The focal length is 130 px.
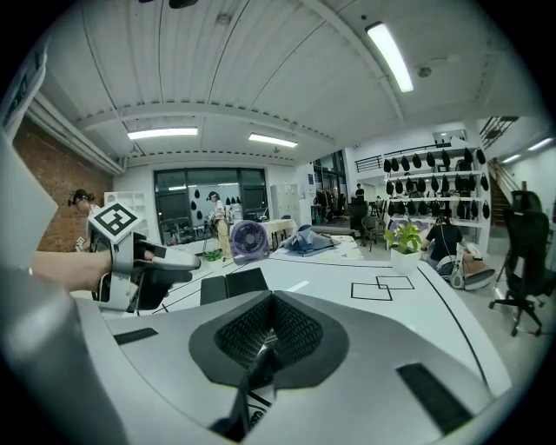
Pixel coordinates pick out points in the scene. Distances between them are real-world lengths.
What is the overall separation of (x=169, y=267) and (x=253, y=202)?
4.494 m

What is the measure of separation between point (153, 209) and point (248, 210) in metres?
2.933

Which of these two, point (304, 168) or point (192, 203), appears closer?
point (192, 203)

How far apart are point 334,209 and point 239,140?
4250 millimetres

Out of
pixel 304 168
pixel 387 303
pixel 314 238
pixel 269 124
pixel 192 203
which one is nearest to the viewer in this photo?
pixel 387 303

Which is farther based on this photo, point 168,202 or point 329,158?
point 329,158

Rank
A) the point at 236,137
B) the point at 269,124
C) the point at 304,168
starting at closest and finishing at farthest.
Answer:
the point at 269,124 < the point at 236,137 < the point at 304,168

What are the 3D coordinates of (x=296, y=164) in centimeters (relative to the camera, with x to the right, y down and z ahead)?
(85.9, -248.6, 488.8)

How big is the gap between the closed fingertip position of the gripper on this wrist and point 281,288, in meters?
0.282

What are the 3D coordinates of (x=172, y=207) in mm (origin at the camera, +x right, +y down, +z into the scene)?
(-3007, -597, 3287)

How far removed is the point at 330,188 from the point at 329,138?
2.328 metres

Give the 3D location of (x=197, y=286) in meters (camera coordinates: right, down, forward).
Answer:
(-0.265, 0.202, 0.394)

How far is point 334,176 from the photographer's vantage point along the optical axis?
5.208 metres

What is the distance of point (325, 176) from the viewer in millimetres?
5186

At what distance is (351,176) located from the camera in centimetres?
515.9

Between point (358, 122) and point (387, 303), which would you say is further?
point (358, 122)

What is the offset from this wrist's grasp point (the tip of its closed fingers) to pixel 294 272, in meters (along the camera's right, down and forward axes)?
(0.077, 0.104, 0.337)

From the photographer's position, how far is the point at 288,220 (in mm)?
2995

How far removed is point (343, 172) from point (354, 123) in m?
3.160

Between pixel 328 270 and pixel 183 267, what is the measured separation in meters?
0.409

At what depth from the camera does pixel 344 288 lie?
306 millimetres

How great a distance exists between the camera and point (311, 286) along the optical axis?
34.5 centimetres

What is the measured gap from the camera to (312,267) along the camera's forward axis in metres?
0.462

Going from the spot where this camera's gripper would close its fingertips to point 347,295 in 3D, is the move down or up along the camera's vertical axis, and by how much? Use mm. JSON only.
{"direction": "down", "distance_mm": 111}

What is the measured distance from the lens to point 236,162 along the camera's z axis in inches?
152.57

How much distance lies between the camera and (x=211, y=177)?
381.7 centimetres

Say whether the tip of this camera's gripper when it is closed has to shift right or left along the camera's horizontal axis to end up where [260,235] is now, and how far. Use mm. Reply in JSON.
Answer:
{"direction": "left", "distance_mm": 59}
